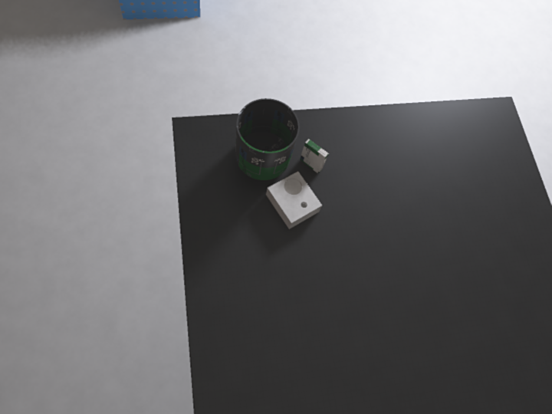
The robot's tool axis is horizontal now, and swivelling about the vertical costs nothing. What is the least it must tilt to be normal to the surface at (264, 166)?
1°
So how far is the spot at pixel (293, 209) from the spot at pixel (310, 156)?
14 cm
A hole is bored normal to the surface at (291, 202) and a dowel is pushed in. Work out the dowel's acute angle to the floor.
90°
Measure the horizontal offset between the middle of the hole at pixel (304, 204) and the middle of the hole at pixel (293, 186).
5 cm
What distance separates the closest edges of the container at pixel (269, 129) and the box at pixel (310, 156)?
2 cm
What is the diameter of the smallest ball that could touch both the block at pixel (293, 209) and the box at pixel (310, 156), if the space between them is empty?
5 cm
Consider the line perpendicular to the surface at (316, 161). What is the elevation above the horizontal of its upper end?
0°
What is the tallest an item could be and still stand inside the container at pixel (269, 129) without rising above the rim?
13 cm
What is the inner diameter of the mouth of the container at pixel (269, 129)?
13 cm
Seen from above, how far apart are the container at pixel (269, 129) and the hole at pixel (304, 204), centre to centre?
17 cm
